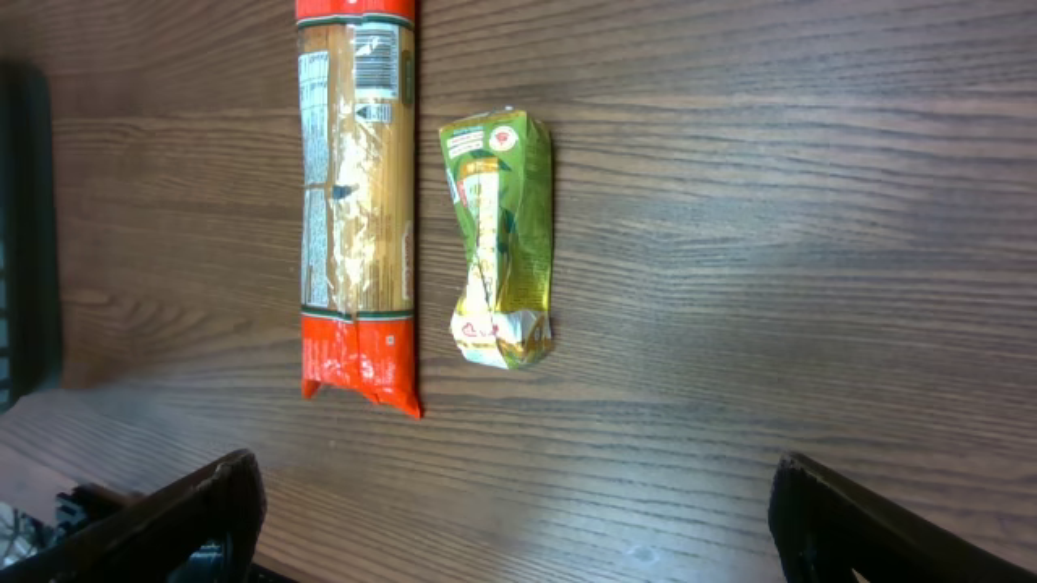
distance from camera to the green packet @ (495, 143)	27.5 cm.
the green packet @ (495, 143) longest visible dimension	13.8 cm.
